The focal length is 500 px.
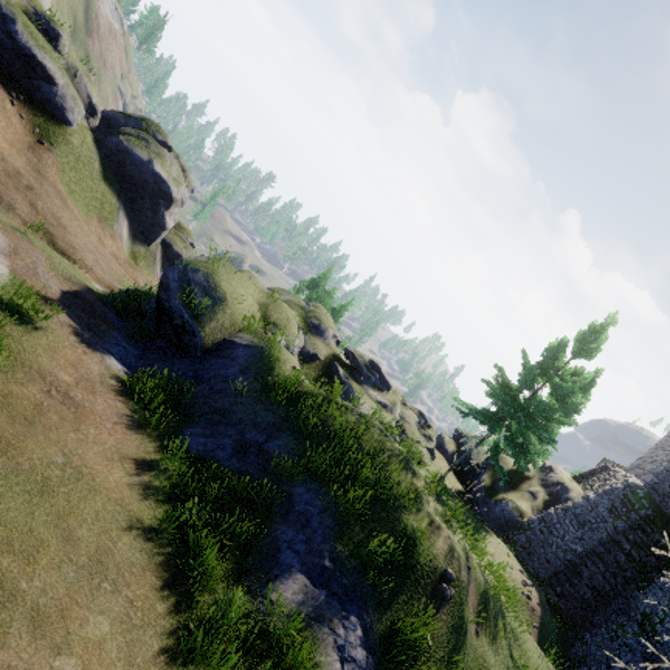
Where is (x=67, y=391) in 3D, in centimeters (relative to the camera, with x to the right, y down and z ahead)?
(-561, 129, 1128)

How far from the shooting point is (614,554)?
24.4 metres

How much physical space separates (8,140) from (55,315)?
13509 mm

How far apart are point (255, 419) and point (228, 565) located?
14.6ft

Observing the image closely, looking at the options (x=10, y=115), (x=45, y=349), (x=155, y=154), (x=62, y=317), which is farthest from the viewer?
(x=155, y=154)

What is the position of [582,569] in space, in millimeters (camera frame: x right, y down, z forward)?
(13550, 12896, 24632)

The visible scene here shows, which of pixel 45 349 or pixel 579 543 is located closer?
pixel 45 349

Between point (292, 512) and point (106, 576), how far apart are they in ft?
13.0

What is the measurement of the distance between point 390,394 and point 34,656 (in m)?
20.4

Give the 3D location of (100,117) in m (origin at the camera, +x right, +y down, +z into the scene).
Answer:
(-12.24, -11.38, 29.49)

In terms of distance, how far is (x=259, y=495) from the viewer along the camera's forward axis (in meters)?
11.0

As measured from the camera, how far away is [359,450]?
42.3 ft

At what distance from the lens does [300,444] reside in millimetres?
12574

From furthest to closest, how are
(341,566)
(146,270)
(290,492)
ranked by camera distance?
(146,270), (290,492), (341,566)

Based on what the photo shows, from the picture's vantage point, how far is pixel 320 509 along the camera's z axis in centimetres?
1084

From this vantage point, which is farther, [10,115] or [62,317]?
[10,115]

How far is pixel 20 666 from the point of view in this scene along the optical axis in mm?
5699

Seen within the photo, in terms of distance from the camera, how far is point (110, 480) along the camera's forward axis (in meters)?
9.50

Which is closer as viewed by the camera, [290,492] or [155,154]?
[290,492]

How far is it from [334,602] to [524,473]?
2718cm

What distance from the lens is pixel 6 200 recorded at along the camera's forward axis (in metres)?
20.1

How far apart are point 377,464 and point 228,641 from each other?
5.86 m

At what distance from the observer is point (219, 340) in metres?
16.5
